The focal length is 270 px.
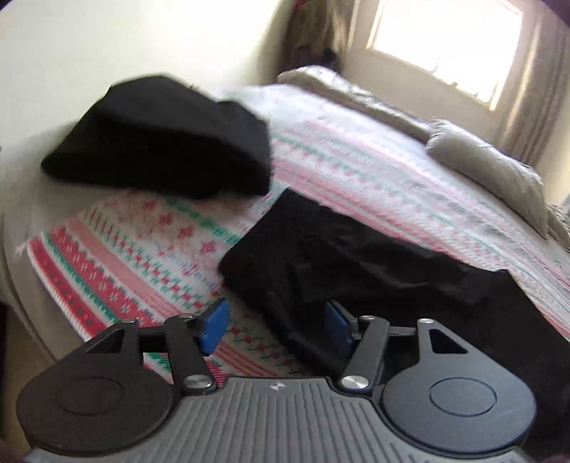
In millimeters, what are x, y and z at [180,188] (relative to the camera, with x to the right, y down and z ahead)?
(-103, -60, 268)

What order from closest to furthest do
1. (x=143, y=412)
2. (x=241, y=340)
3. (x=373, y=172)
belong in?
(x=143, y=412) → (x=241, y=340) → (x=373, y=172)

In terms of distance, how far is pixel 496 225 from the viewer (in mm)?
519

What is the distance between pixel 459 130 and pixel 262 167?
1.010 meters

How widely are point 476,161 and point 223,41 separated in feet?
4.818

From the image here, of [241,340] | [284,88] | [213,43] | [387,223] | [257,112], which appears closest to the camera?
[241,340]

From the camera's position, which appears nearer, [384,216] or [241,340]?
[241,340]

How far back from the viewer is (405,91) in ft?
6.149

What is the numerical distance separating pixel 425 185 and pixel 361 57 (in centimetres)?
208.0

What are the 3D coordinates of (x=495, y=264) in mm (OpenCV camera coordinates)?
(410, 38, 368)

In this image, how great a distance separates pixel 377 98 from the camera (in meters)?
1.187

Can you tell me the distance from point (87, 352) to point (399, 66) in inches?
103.99

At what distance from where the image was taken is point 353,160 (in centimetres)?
50.8

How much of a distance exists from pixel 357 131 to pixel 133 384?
31.73 inches

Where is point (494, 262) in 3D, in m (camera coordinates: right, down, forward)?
(0.415, 0.035, 0.374)

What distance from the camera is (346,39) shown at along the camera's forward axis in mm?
1721

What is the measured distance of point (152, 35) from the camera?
78.7 cm

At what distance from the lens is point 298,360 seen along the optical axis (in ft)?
0.543

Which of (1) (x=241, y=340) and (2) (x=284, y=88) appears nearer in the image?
(1) (x=241, y=340)

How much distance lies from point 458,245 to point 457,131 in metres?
0.746

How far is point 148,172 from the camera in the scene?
0.816 feet

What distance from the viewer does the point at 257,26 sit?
4.501ft

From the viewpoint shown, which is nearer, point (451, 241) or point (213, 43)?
point (451, 241)
